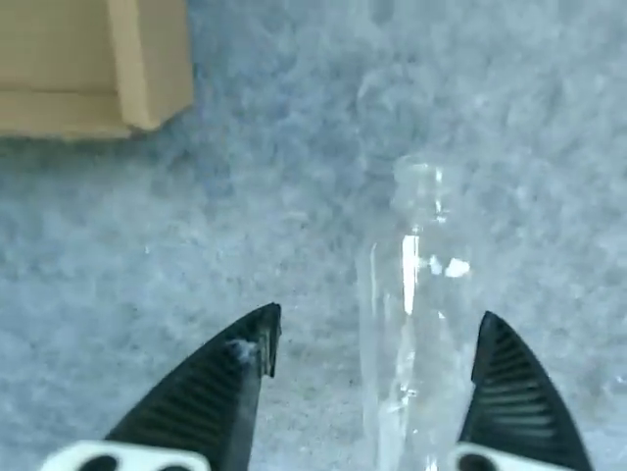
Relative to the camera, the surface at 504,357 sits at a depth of 0.101 metres.
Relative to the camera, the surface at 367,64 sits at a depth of 0.128 metres.
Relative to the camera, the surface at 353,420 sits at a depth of 0.190 metres.
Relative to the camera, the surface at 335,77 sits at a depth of 0.130 metres.
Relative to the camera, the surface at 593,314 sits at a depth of 0.160 metres.
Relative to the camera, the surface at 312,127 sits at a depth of 0.137 metres.
